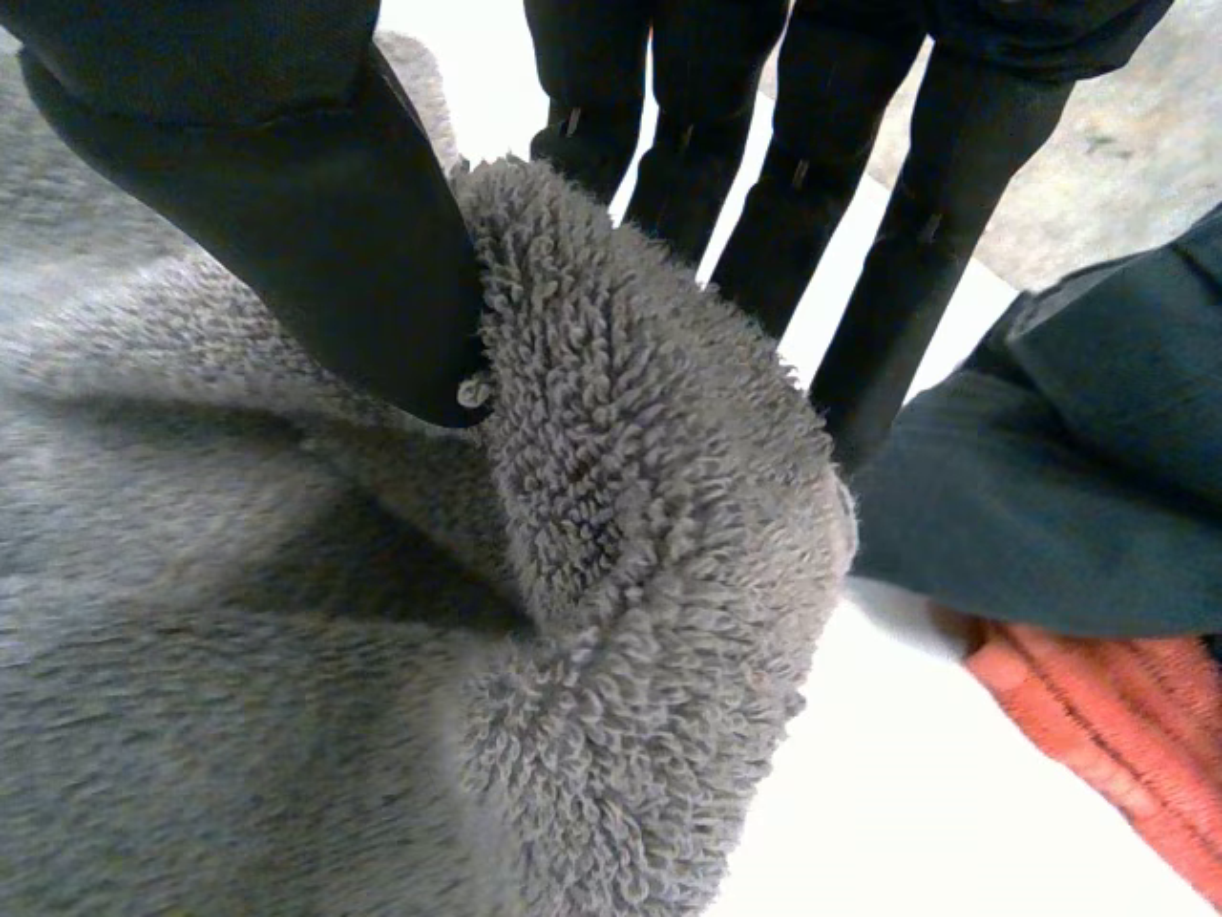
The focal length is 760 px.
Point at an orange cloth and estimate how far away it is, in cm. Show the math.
Pixel: (1127, 736)
Edges: (1086, 782), (1205, 650)
Span in pixels = sqrt((1205 - 1086)**2 + (782 - 650)**2) = 178 px
Real span ~ 5.7 cm
Depth = focal length * real span / span in pixels = 760 * 5.7 / 178 = 24.3 cm
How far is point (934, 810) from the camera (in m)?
0.220
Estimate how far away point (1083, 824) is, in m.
0.239
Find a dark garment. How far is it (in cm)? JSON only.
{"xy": [1051, 478], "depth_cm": 23.3}
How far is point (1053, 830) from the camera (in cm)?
23.3
